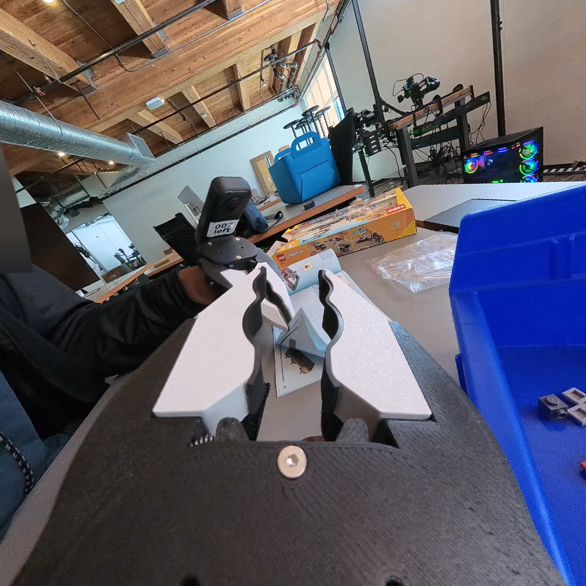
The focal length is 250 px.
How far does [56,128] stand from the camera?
309.4cm

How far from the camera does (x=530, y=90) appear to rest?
6.868 feet

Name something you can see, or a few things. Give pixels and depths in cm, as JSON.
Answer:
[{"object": "blue parts bin", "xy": [507, 285], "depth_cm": 15.9}]

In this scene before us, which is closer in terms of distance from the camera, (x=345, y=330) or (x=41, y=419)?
(x=345, y=330)

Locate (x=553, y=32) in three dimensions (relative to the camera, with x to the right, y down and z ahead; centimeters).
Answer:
(193.3, -193.5, 182.6)

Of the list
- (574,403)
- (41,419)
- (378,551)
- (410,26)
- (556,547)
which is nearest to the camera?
(378,551)

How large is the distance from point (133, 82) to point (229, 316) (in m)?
5.409

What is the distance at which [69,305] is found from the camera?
1.305ft

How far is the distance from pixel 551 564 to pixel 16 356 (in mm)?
472

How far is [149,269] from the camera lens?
2.632m

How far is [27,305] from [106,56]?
4.213 metres

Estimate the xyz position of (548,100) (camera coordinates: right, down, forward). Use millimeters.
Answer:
(2092, -1581, 2017)

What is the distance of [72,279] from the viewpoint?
1994 millimetres

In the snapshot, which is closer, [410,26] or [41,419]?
[41,419]

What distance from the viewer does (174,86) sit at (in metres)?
3.838

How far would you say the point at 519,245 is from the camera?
0.147m

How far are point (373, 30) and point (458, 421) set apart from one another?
5.068 m

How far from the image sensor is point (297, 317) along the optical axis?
0.831ft
